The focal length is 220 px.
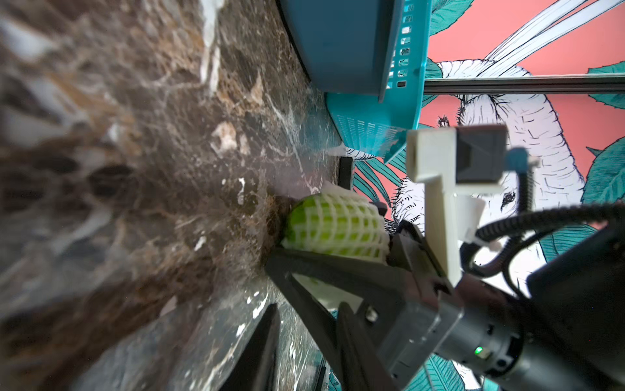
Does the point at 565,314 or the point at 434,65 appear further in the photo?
the point at 434,65

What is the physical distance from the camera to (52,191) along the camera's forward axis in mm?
41

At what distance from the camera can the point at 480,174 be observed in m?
0.12

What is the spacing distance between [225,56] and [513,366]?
0.716 ft

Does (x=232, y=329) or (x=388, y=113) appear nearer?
(x=232, y=329)

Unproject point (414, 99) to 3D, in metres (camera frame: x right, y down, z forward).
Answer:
(0.108, -0.084, 0.219)

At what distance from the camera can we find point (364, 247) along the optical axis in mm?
144

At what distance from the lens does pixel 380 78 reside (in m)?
0.16

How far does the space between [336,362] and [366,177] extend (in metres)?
0.66

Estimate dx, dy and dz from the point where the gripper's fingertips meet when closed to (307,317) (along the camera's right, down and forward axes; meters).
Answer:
(0.000, 0.018, 0.031)

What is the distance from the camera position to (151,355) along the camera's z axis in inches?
2.56

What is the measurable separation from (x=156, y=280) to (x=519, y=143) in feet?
2.96

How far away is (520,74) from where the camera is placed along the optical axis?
2.076ft

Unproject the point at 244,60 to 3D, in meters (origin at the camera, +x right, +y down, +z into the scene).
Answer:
(-0.028, -0.054, 0.098)

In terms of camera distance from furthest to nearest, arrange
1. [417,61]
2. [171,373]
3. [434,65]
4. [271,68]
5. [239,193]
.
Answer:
[434,65], [417,61], [271,68], [239,193], [171,373]

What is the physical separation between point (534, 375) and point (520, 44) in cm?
72.2

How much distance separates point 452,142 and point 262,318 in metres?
0.12

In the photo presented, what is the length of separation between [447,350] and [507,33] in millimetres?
696

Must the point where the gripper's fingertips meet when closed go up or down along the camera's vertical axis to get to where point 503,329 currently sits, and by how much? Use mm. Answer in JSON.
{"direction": "down", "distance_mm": 29}

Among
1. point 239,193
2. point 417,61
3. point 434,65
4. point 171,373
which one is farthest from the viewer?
point 434,65

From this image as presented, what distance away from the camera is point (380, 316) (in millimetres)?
105

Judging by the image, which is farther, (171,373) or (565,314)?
(565,314)

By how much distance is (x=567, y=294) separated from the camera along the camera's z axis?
0.382ft

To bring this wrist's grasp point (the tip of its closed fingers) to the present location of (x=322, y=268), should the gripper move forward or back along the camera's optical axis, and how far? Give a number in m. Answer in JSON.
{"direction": "forward", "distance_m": 0.024}

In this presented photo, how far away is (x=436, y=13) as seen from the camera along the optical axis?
491 mm

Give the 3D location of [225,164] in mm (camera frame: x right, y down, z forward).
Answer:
(-34, -10, 91)

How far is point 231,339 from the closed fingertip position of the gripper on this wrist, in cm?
4.4
